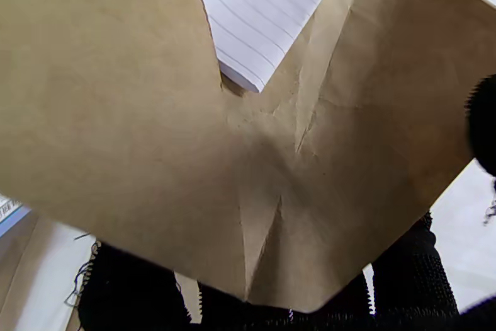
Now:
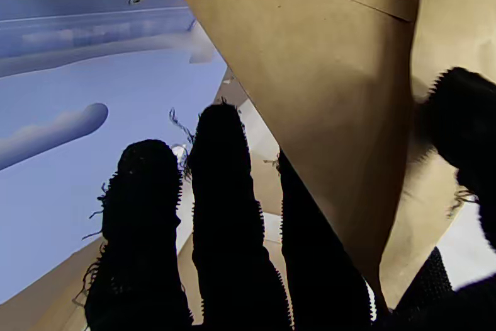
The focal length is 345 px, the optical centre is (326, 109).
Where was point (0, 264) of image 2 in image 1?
out of view
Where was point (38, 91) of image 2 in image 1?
out of view
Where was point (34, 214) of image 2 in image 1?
out of view
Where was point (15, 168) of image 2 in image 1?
out of view
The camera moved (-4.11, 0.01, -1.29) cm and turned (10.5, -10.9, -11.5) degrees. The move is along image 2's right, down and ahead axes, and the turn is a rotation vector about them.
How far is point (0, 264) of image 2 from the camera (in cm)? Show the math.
Same point in image 1: out of view, so can't triangulate
Depth by eye ≈ 25.3 cm
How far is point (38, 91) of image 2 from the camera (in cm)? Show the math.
Same point in image 1: out of view, so can't triangulate
Depth by eye ≈ 21.0 cm
